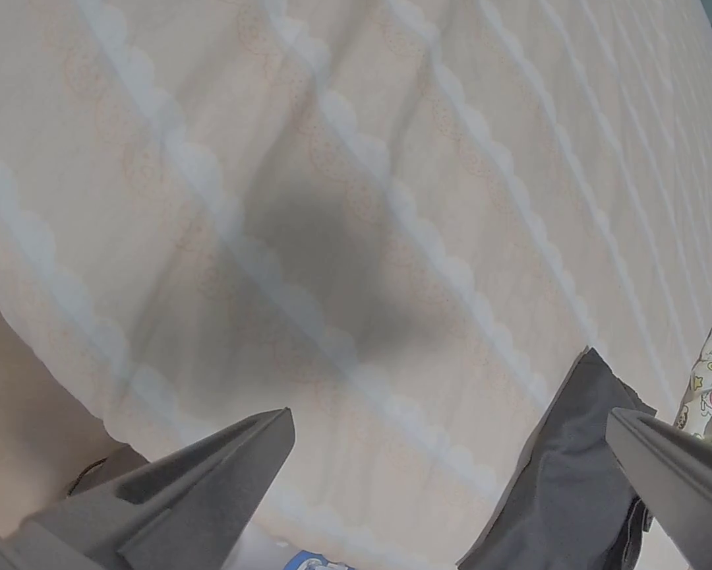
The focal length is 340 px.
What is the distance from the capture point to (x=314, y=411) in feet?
0.55

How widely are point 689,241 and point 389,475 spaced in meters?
0.50

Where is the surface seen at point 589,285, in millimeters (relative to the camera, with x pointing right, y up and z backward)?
(192, -4, -242)

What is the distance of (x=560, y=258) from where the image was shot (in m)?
0.23

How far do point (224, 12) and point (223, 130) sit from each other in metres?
0.06

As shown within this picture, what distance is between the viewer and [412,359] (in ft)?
0.61

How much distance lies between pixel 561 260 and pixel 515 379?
9.6cm

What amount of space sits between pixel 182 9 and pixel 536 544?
0.41 metres

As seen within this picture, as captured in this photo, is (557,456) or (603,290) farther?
(603,290)

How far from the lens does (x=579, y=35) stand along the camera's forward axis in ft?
0.73

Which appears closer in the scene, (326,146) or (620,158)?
(326,146)

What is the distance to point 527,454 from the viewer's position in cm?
22.7

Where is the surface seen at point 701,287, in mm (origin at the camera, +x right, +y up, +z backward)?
(542, -18, -369)

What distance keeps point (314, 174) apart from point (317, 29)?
0.08m

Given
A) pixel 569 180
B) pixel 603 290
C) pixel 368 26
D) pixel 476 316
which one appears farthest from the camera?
pixel 603 290

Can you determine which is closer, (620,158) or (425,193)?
(425,193)

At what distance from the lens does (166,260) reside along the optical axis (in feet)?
0.46

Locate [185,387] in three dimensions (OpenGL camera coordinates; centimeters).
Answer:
(-7.6, -4.5, -14.7)

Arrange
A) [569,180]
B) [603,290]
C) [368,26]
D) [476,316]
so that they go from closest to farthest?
[368,26], [476,316], [569,180], [603,290]

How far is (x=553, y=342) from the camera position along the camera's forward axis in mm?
229

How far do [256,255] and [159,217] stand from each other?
4.4 centimetres

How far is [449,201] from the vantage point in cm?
18.7

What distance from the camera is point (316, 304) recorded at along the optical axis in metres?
0.17
